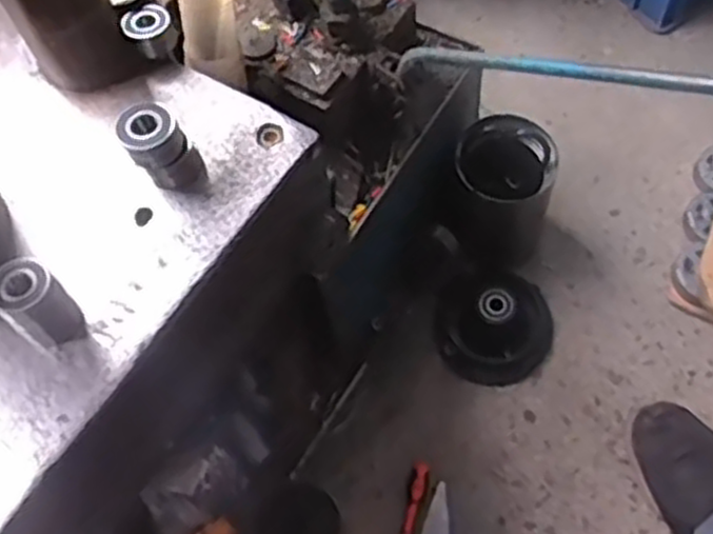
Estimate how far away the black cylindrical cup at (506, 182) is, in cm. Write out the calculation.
Opposite edges: (506, 115), (506, 268)
Real size ≈ 18.9 cm
Apparent size = 268 - 115 = 153 px
Focal length ≈ 800 px
Depth = focal length * real size / apparent size = 800 * 18.9 / 153 = 98.8 cm
